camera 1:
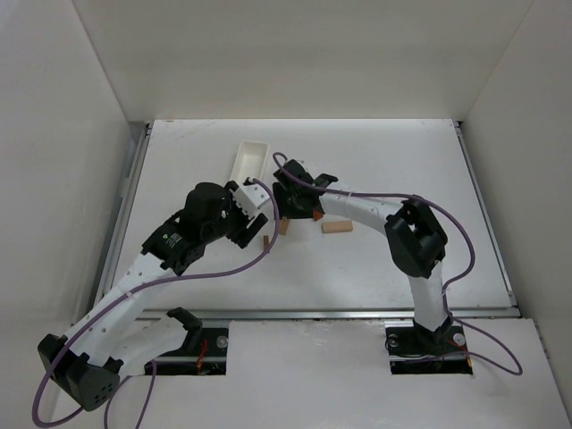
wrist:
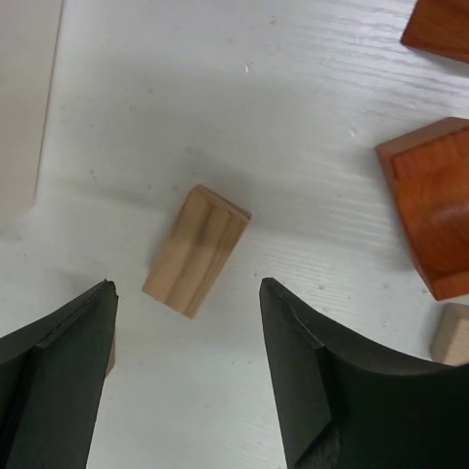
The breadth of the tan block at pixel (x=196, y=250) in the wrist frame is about 3 centimeters.
